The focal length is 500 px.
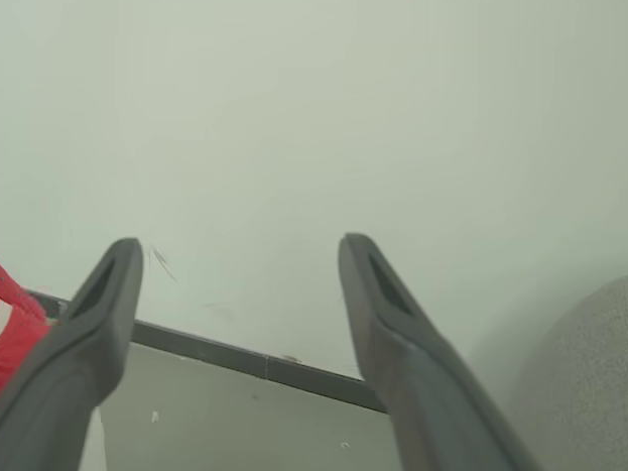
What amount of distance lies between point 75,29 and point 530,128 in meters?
0.427

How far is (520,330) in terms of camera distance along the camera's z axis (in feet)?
1.761

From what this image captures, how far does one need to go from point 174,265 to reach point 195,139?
0.141 m

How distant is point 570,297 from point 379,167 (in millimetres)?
221

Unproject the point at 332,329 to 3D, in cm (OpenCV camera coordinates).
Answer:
(1.9, 10.2, 54.9)

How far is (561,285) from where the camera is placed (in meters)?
0.520

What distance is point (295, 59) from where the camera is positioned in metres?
0.465

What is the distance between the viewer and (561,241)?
19.92 inches

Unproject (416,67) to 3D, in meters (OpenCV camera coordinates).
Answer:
(0.085, -0.144, 0.464)

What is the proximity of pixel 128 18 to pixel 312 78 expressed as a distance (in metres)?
0.182

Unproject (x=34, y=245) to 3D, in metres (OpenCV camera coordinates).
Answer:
(-0.326, 0.009, 0.537)

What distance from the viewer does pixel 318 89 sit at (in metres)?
0.473

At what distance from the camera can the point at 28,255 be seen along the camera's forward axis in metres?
0.542

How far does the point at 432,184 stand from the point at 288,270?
0.532 feet

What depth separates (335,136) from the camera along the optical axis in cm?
48.6

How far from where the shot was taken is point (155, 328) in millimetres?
563

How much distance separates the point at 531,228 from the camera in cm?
50.4

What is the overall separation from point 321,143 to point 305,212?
2.69 inches
